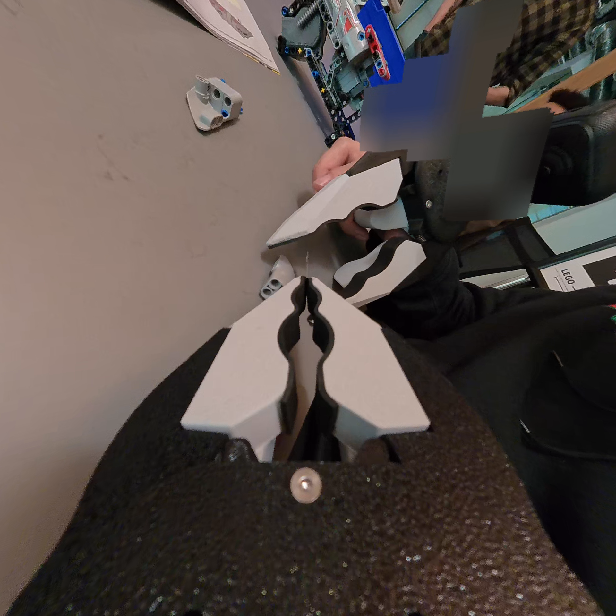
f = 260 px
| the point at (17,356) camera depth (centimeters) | 8 |
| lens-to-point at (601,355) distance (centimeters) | 20 |
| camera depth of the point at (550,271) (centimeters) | 62 |
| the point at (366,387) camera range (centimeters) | 7 |
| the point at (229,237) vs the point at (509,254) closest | point at (229,237) |
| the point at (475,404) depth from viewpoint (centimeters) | 20 |
